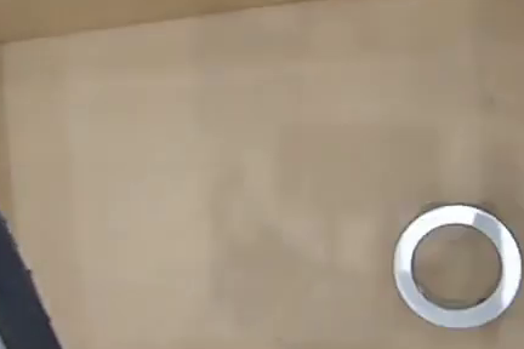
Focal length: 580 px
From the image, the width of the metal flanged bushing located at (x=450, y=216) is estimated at 49 millimeters.
